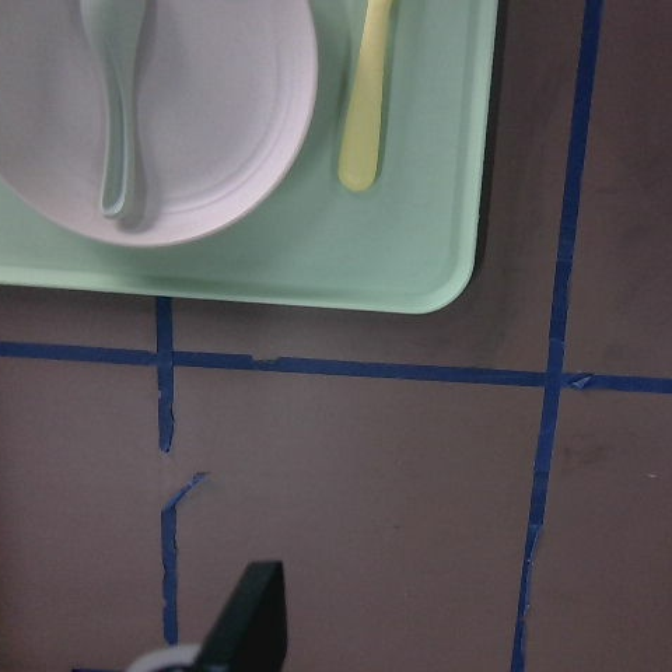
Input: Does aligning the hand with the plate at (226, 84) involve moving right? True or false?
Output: false
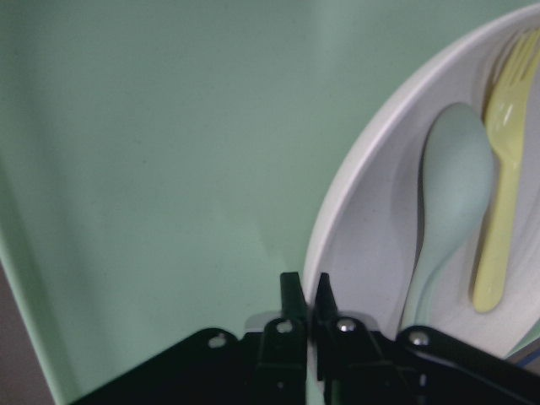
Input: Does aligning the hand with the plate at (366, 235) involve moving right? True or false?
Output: true
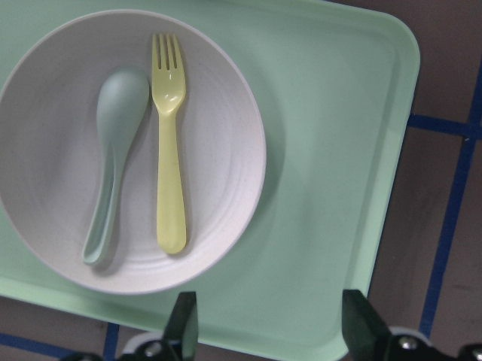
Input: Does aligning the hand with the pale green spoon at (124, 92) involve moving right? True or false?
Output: false
